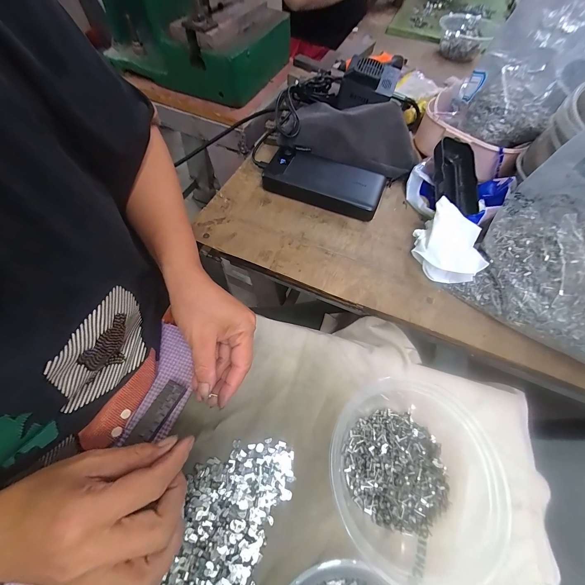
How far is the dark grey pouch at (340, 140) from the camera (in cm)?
37.2
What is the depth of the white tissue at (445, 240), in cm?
30.6
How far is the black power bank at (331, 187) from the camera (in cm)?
36.5
